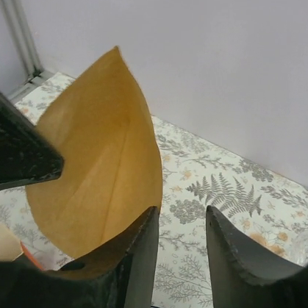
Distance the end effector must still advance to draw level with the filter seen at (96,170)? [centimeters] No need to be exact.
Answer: 2
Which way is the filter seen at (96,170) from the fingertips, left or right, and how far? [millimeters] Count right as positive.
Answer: -44
